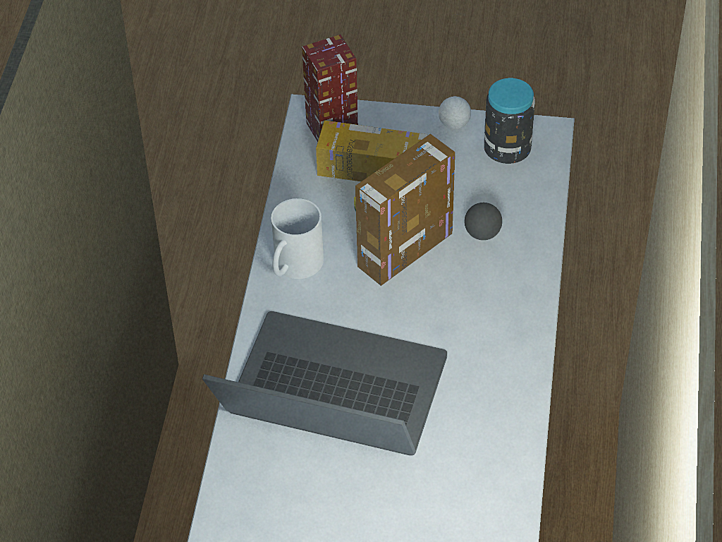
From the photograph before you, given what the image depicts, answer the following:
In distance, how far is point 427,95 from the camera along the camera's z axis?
464.8 cm

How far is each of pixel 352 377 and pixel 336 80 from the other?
57.0cm

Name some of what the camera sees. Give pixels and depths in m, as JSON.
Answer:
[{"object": "ball", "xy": [455, 112], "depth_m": 3.233}]

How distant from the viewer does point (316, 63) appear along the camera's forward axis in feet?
10.22

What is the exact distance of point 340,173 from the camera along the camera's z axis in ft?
10.47

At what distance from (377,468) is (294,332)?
0.991ft

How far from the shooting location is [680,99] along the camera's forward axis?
296.5 cm

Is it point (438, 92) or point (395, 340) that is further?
point (438, 92)

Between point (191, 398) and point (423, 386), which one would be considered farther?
point (191, 398)

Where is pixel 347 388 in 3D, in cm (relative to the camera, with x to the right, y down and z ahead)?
(-2.1, 19.3, 288.5)

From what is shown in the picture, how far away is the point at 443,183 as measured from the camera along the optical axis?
117.48 inches

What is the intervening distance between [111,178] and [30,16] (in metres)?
0.61

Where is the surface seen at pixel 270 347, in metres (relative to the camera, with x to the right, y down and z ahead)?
(-0.152, 0.128, 2.942)

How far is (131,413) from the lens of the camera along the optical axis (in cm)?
365.0

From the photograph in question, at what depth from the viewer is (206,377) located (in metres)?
2.68

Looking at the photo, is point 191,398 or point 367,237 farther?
point 191,398

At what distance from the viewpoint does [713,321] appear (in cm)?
224.7

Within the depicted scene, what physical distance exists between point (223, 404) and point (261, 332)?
190mm
